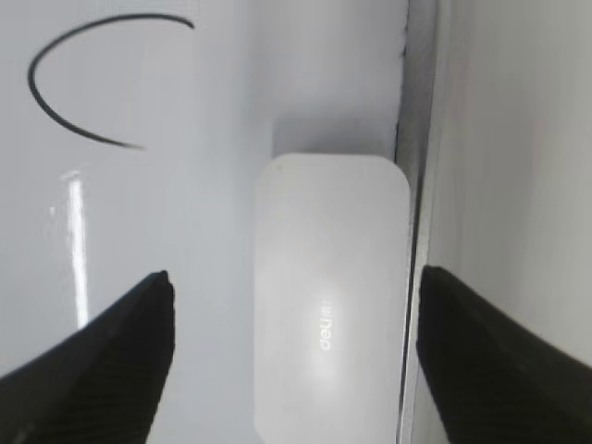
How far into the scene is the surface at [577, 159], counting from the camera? 20.5 centimetres.
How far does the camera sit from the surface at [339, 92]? Roughly 20.9 centimetres from the viewpoint.
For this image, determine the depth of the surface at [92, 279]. Approximately 24.3 centimetres.
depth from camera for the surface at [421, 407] Maybe 23.5 centimetres.
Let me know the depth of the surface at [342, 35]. It's 20.4 centimetres away.
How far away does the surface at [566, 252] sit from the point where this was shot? 21.3 centimetres, roughly.
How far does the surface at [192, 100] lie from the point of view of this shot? I'd say 21.9 centimetres.
